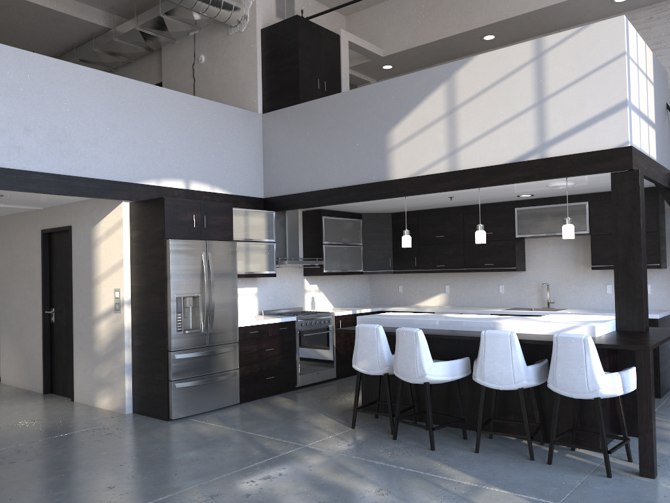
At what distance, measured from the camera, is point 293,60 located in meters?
7.29

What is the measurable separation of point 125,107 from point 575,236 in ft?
18.1

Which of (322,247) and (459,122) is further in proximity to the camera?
(322,247)

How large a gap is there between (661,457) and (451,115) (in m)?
3.53

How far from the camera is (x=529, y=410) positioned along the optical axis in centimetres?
474

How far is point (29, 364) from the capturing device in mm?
7392

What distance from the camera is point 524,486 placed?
3736 millimetres

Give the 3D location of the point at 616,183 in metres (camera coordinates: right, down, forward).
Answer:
(2.36, -0.65, 4.86)

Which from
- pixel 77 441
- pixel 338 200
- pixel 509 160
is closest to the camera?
pixel 77 441

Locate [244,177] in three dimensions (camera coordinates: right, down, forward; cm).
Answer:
(-114, -104, 731)

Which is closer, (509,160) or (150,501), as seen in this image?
(150,501)

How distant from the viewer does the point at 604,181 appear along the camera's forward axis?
19.7 ft

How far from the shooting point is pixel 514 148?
5427 mm

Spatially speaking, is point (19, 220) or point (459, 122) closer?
point (459, 122)

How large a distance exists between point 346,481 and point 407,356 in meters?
1.17

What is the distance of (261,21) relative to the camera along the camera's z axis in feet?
25.2

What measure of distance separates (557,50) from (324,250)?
3886 mm

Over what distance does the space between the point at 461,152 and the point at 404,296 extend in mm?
3547

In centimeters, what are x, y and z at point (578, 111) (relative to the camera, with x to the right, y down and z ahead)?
(212, -130, 507)

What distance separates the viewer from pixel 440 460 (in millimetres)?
4288

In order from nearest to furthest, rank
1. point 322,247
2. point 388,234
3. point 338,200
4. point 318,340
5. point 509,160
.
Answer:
1. point 509,160
2. point 338,200
3. point 318,340
4. point 322,247
5. point 388,234

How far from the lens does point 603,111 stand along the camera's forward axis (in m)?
4.93

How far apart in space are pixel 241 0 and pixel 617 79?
4900 mm
